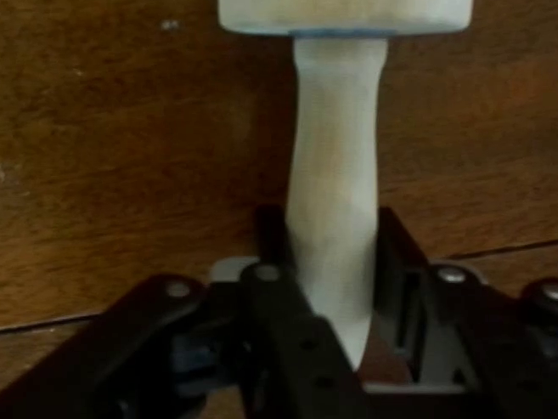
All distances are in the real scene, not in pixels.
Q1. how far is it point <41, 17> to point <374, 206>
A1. I get 3.9 in.

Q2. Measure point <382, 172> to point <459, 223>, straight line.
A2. It's about 1.2 in.

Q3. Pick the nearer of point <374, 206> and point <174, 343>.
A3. Point <174, 343> is nearer the lens.

